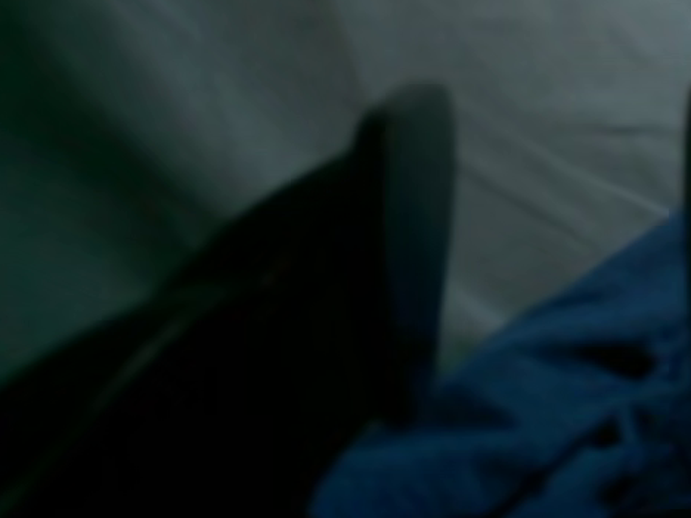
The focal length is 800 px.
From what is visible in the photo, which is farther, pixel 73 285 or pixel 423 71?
pixel 423 71

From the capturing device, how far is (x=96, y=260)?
0.559 feet

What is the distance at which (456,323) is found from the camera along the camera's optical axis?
0.212 metres

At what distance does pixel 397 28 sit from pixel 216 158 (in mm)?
70

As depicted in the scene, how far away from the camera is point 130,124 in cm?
18.0

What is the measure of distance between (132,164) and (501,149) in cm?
10.5

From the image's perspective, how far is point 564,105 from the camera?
0.257m

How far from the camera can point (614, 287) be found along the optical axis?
0.782ft

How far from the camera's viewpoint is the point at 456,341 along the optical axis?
0.210 meters

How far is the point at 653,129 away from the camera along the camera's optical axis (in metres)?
0.281

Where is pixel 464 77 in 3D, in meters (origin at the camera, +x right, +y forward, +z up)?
(0.035, 0.235, 0.053)

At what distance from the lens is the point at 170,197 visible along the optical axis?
0.180m

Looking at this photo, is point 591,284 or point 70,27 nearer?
point 70,27

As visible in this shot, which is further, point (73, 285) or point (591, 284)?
point (591, 284)

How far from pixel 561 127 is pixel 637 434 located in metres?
0.102

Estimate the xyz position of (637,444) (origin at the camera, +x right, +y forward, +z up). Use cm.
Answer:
(7.6, 20.3, -5.0)

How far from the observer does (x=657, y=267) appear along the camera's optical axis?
0.250 m

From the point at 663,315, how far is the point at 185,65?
0.493 ft

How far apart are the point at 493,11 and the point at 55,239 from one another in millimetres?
147

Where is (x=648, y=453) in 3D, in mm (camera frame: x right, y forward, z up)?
(79, 204, -53)

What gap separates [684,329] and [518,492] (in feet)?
0.292
